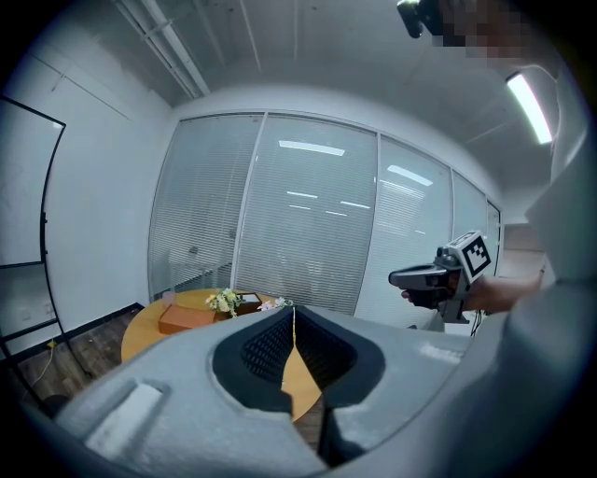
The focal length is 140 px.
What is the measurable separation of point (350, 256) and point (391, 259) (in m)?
0.419

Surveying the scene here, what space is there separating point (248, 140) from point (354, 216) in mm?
1204

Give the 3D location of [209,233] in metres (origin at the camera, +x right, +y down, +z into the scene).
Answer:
(-0.791, -0.034, 1.164)

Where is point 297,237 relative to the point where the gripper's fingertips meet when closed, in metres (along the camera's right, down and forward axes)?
(-0.002, -0.053, 1.050)

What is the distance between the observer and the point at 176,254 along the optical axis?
1.173 metres

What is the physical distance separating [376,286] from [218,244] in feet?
4.867

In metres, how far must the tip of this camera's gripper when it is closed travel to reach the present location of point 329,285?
1.156

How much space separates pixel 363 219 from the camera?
1159 mm

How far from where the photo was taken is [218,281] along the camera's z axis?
3.846 feet

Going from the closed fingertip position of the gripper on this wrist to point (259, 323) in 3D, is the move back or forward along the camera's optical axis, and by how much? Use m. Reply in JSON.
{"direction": "back", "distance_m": 0.028}

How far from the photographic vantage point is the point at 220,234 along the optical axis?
3.813ft

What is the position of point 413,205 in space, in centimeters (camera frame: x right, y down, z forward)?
(117.4, -31.8, 115.5)

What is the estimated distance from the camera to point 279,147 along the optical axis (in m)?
1.141

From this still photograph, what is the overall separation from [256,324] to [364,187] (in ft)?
4.417

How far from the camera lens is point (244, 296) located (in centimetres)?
84.1

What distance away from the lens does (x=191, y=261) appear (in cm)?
117.4

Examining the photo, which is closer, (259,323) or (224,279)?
(259,323)

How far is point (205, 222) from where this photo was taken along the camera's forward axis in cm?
116.3

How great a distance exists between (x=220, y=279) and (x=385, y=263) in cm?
152.1

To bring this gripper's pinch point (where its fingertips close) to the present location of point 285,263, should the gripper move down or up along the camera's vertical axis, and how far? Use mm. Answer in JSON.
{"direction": "down", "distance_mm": 166}

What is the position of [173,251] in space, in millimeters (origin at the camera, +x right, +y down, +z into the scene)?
(-1266, 144, 1172)

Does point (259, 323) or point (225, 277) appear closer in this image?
point (259, 323)

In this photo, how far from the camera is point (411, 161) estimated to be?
1.153 metres

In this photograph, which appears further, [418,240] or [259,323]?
[418,240]

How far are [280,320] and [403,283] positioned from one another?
239 millimetres
